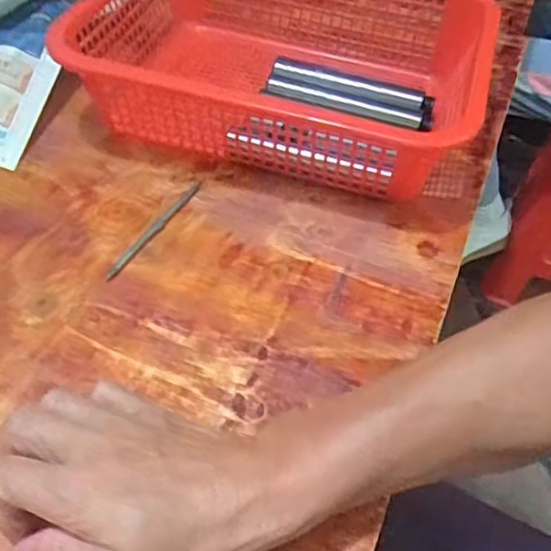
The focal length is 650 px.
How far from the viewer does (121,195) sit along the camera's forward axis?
1.697 ft

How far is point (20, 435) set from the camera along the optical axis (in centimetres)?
33.3

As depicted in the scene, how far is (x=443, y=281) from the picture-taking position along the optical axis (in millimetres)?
481

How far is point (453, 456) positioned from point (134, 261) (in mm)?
263

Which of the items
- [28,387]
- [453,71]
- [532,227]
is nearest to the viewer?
[28,387]

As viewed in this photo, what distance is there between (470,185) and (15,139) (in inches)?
15.01

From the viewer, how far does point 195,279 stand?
0.470 meters

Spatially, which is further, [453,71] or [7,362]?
[453,71]

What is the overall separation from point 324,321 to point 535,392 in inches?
6.40

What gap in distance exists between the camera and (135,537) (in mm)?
295

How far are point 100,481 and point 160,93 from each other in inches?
11.23

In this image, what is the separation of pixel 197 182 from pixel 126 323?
0.144 metres

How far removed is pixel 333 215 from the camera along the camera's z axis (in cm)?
51.7

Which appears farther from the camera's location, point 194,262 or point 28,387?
point 194,262

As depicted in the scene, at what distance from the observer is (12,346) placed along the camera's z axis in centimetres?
42.6

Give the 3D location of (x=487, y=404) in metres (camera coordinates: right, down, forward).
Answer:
(0.105, 0.063, 0.322)

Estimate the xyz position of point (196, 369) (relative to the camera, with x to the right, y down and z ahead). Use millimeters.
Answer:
(-50, 60, 421)

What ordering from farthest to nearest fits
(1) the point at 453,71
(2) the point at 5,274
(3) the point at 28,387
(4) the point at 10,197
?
(1) the point at 453,71 > (4) the point at 10,197 > (2) the point at 5,274 > (3) the point at 28,387

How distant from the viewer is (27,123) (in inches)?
21.32

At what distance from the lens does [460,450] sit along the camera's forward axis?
1.072 feet

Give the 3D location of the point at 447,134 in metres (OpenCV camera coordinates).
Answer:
(0.118, -0.096, 0.440)

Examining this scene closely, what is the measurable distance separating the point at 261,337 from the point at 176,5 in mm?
380

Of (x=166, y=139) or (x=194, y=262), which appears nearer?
(x=194, y=262)
